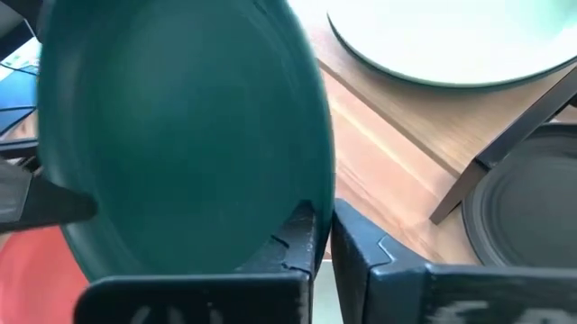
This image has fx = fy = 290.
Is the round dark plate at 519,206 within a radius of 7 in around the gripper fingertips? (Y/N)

N

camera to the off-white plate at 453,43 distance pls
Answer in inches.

roughly 8.7 in

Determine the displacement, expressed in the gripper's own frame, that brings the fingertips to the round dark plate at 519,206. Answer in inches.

right: 8.9 in, down: 3.7 in, forward: 6.8 in

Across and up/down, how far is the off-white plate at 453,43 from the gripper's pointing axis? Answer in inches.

right: 4.4 in, up: 2.5 in

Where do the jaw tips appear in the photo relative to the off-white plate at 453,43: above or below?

below

